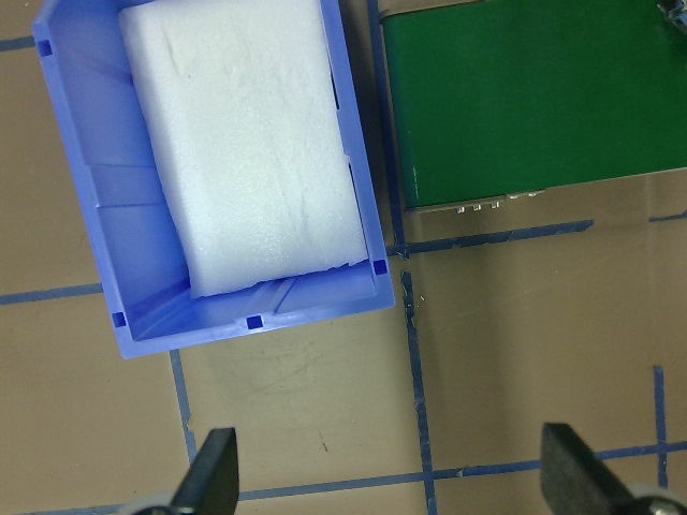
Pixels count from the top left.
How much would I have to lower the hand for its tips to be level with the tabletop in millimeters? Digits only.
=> 330
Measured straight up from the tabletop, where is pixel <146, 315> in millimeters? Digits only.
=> 112
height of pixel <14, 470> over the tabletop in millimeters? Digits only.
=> 0
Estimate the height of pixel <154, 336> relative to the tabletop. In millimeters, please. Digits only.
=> 135
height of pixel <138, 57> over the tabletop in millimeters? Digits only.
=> 32
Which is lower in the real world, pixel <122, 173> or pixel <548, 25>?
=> pixel <548, 25>
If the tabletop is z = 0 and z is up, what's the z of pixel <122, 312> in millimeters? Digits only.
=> 138
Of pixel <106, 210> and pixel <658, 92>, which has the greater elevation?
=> pixel <106, 210>
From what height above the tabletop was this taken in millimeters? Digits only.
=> 480
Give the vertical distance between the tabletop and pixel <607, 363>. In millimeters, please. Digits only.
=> 0
